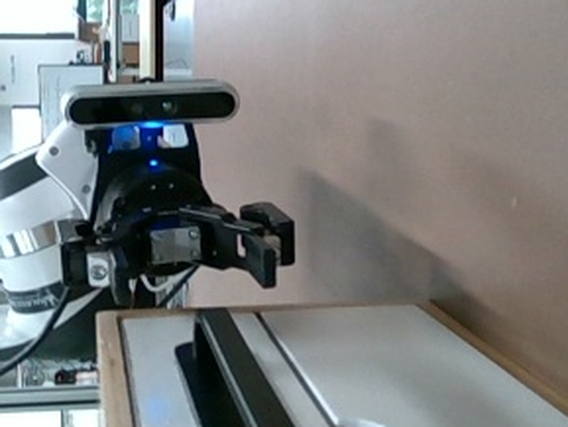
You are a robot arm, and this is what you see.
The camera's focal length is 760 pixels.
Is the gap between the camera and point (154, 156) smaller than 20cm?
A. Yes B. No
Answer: B
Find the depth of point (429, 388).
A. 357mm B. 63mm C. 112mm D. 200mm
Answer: A
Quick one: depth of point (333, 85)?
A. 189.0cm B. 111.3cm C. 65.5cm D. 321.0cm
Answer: C
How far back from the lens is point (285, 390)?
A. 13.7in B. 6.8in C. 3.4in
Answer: A
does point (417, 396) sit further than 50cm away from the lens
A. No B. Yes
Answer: A
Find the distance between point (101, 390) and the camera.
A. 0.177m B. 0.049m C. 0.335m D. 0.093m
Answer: C
